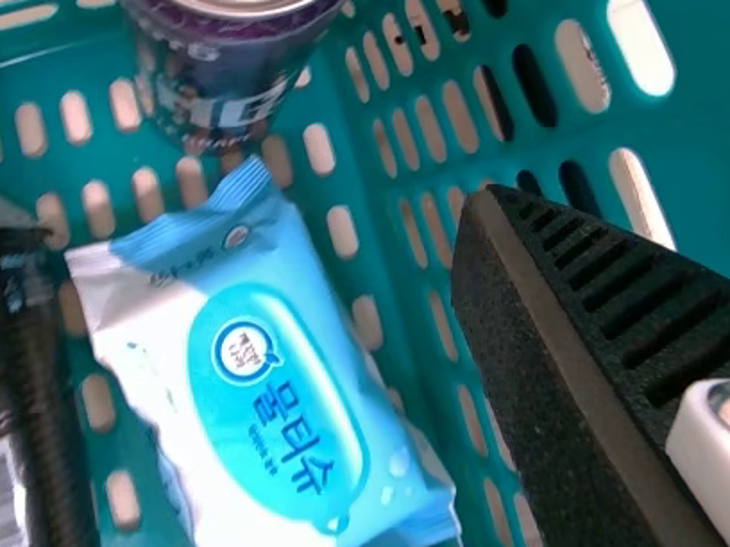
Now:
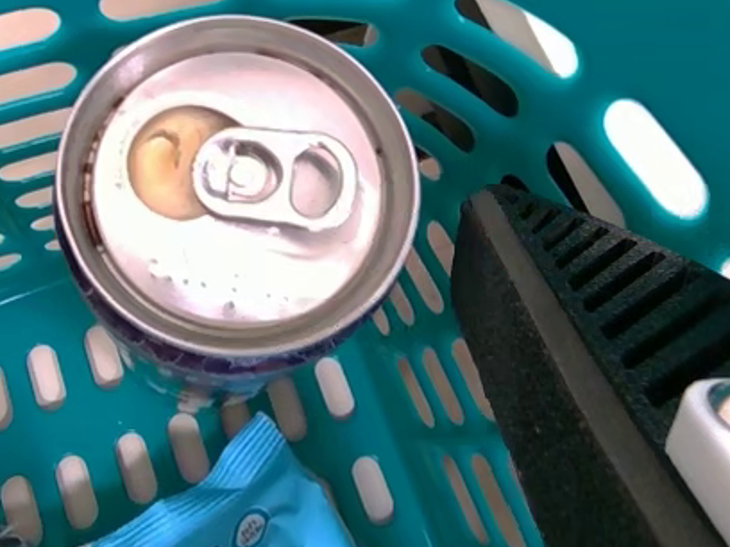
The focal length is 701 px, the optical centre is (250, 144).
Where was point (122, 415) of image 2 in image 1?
[138, 153]
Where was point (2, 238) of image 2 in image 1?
out of view
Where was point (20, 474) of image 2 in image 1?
[53, 192]
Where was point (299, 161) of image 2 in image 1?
out of view
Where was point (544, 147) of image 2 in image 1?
out of view
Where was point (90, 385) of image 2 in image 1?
[112, 129]
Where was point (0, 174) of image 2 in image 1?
out of view
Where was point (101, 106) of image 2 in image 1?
out of view
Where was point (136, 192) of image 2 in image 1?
out of view
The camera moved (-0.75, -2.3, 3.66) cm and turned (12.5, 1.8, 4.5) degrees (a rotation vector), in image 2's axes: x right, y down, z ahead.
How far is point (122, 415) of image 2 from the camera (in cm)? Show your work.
Match in image 1: (138, 153)
Lens distortion: small
Corrected for the turn = (138, 153) rotated by (-12.5, -1.8, -4.5) degrees = (119, 319)
Shift in y = 319 - 415 = -96 px
Pixels from centre = 319 - 144 = 175 px
Depth = (focal length * move down - pixels from centre * move ahead) / shift = (701 * (-2.3) - 175 * 3.66) / (-96) = (-1612.3 - 640.5) / (-96) = -2252.8 / (-96) = 23.5 cm
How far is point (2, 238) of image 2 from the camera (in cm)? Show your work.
Match in image 1: out of view, so can't triangulate
Depth ~ 20.4 cm
